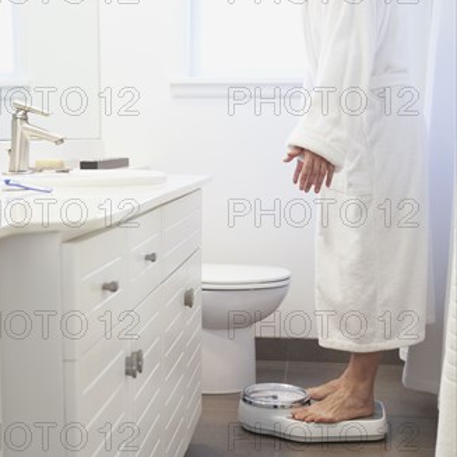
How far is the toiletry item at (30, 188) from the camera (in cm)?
185.7
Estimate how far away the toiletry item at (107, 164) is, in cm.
259.2
